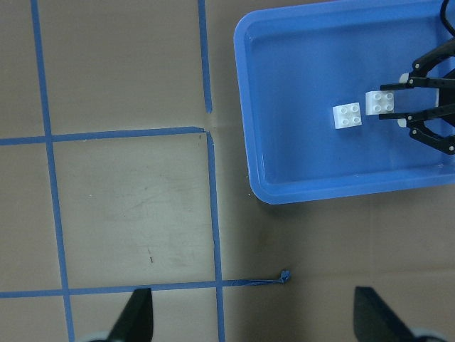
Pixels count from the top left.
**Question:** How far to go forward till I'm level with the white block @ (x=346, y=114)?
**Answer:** Approximately 31.8 centimeters

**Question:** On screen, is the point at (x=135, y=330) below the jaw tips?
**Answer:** Yes

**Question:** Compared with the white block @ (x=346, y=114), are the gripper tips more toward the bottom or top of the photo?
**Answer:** Bottom

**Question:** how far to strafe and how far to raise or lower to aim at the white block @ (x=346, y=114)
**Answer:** 15.3 centimeters right; 10.6 centimeters up

